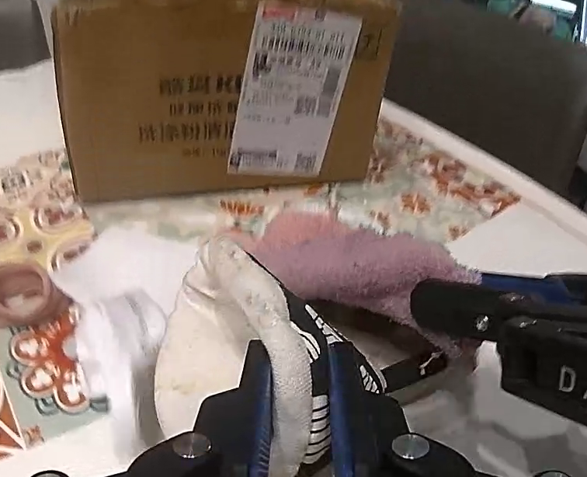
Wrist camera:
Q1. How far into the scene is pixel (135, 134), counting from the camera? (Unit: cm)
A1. approximately 30.4 cm

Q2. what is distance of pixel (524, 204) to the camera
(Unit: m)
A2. approximately 0.394 m

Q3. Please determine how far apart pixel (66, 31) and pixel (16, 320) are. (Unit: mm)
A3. approximately 171 mm

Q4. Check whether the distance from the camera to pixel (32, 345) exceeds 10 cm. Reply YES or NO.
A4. YES

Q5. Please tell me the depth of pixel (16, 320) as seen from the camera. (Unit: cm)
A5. approximately 22.8 cm

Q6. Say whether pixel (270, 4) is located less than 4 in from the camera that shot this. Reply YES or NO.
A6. NO

